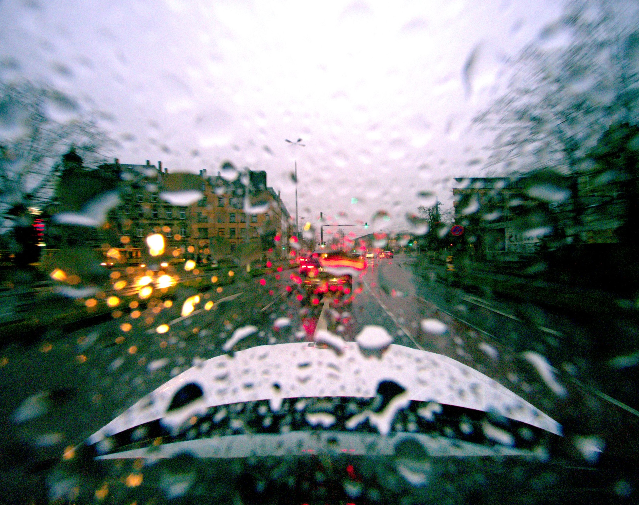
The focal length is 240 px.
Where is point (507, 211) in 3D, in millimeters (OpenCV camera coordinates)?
(10840, -2328, 14143)

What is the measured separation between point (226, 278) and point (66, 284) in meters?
13.7

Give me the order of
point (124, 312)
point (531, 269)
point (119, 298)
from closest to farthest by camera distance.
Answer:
point (124, 312) → point (119, 298) → point (531, 269)

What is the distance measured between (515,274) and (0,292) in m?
29.1

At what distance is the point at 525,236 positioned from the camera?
92.6 feet

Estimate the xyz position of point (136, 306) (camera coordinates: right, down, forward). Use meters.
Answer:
(-5.10, 1.50, 6.50)

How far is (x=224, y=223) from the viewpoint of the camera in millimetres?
52409

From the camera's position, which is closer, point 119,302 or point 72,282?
point 119,302

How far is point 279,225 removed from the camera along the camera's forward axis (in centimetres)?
6676

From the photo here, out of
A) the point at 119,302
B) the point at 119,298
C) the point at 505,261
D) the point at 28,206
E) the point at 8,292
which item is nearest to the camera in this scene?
the point at 119,302

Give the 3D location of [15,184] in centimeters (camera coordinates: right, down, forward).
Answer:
(-2127, -453, 1648)

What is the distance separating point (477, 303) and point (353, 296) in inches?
144

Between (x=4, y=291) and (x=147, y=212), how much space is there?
41106 millimetres

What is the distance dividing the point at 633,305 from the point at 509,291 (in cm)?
272

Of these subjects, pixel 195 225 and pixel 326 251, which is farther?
pixel 195 225

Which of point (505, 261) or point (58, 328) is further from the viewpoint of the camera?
point (505, 261)

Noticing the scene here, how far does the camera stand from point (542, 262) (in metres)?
14.4

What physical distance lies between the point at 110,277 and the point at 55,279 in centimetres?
313

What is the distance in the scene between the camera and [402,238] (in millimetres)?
35828

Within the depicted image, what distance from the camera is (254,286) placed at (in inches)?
431

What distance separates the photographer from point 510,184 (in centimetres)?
1199

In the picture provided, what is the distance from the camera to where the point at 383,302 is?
7.37 m

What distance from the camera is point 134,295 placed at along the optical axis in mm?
7520
